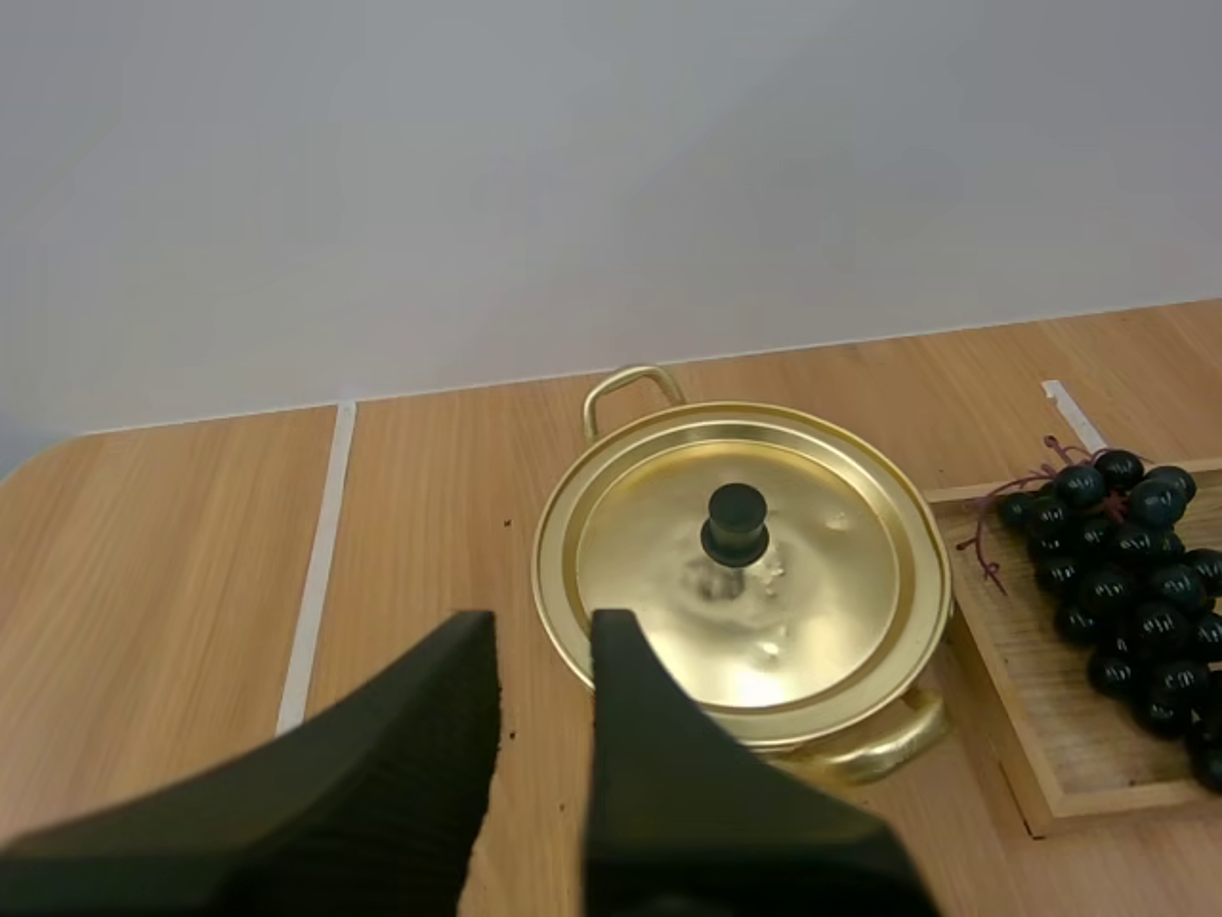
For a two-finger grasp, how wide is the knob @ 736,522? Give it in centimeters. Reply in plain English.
I'd say 2.6 centimeters.
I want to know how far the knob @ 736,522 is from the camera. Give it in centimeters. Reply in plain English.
28.9 centimeters from the camera.
